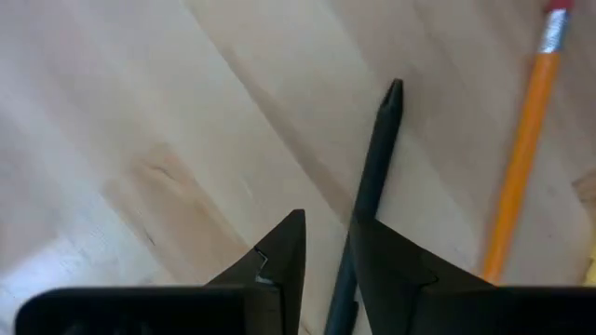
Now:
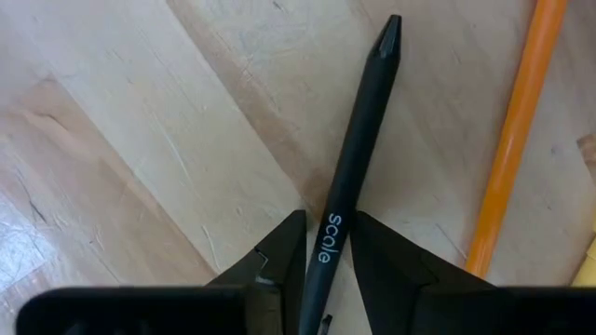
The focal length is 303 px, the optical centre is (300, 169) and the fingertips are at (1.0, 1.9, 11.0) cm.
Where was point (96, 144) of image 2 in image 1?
[193, 189]
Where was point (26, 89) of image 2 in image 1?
[146, 152]
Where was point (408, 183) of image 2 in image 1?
[426, 213]
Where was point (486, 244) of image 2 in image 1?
[495, 260]
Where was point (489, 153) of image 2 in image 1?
[496, 192]
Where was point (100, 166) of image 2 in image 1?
[195, 205]
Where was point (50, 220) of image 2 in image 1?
[158, 244]
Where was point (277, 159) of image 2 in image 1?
[325, 198]
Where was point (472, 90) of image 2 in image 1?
[479, 143]
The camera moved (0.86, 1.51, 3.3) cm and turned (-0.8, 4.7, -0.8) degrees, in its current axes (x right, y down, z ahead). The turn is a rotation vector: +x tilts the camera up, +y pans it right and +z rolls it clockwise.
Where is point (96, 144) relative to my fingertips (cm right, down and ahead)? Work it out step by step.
In image 1: (193, 189)
Lens distortion: small
Corrected for the turn = (193, 189) rotated by (0.8, -4.7, 0.8) degrees = (164, 184)
Shift in x = 164 - 96 = 68 px
Pixels from centre = 164 - 300 = -136 px
Depth = (focal length * move right - pixels from centre * move ahead) / shift = (303 * 0.86 - (-136) * 3.3) / 68 = (260.58 - (-448.8)) / 68 = 709.38 / 68 = 10.4 cm
Right of the camera = (x - centre x) * depth / focal length = (96 - 300) * 10.4 / 303 = -7.0 cm
Down from the camera = (y - centre y) * depth / focal length = (144 - 169) * 10.4 / 303 = -0.9 cm
Offset = (right, down, depth) - fingertips = (-7.0, -0.9, 10.4) - (1.0, 1.9, 11.0) = (-8.0, -2.8, -0.6) cm
Would closing now pinch that exact spot? no
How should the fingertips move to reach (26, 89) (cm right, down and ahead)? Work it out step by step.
In image 1: (146, 152)
Lens distortion: small
Corrected for the turn = (146, 152) rotated by (0.8, -4.7, 0.8) degrees = (113, 144)
Shift in x = 113 - 26 = 87 px
Pixels from centre = 113 - 300 = -187 px
Depth = (focal length * move right - pixels from centre * move ahead) / shift = (303 * 0.86 - (-187) * 3.3) / 87 = (260.58 - (-617.1)) / 87 = 877.68 / 87 = 10.1 cm
Right of the camera ~ -9.3 cm
Down from the camera ~ -2.7 cm
Offset = (right, down, depth) - fingertips = (-9.3, -2.7, 10.1) - (1.0, 1.9, 11.0) = (-10.3, -4.6, -0.9) cm
Would closing now pinch that exact spot? no
